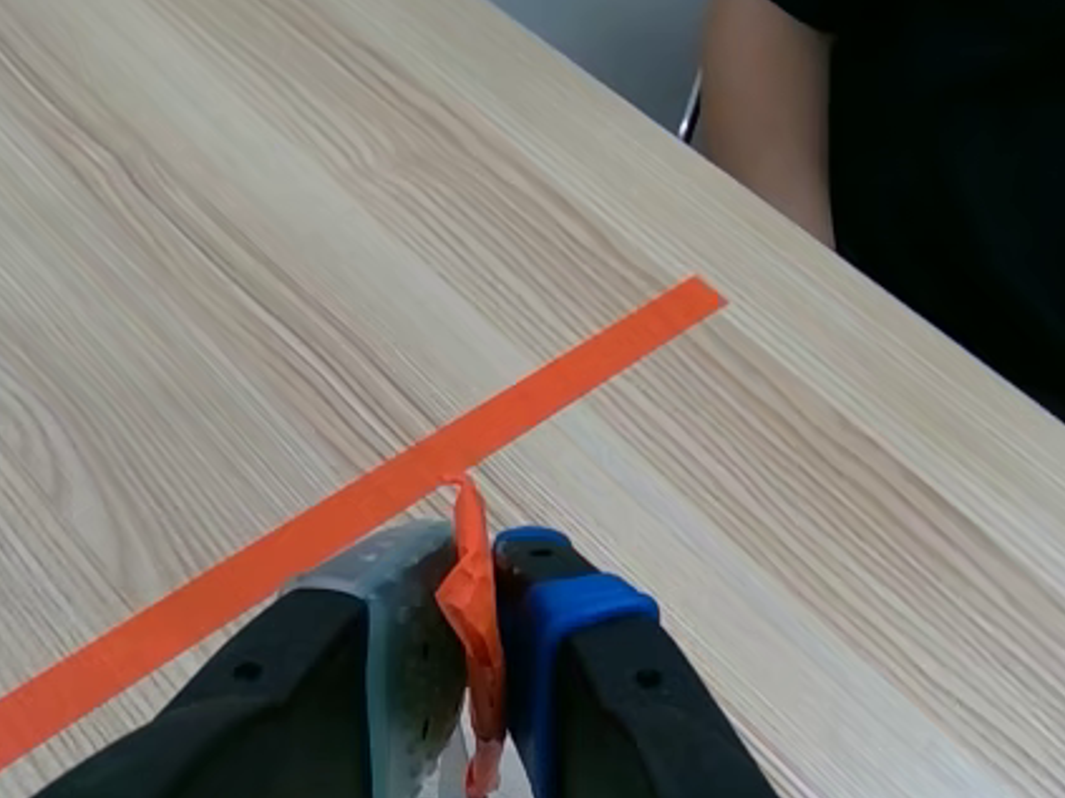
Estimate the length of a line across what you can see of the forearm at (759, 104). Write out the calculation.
True size ≈ 7.6 cm
Endpoints: (703, 105), (826, 103)
Size in the image = √((826 − 703)² + (105 − 103)²) = 123 px
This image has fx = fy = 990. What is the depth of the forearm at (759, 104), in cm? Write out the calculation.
Depth = focal length × true size / size in the image = 990 × 7.6 / 123 = 61.2 cm
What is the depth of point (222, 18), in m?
0.478
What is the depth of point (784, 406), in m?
0.387
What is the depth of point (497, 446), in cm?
36.0
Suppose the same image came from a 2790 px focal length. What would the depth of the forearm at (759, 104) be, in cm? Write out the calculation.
Depth = focal length × true size / size in the image = 2790 × 7.6 / 123 = 172.4 cm
